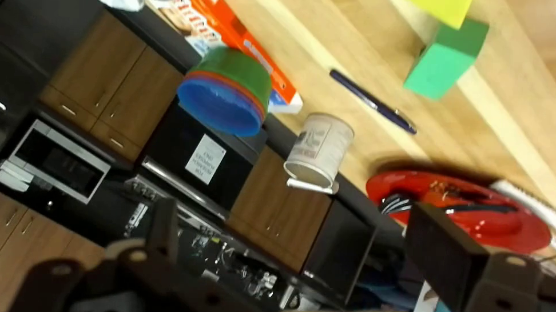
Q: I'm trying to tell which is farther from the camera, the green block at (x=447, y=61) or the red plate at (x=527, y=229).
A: The red plate is farther.
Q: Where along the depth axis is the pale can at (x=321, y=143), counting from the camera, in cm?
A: 59.4 cm or so.
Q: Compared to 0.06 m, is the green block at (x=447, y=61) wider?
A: No
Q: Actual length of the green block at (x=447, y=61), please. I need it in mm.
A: around 80 mm
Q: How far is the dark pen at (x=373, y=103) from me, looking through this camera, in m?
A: 0.523 m, roughly.
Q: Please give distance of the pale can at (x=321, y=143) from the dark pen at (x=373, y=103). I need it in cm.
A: Around 9.7 cm, point to point.
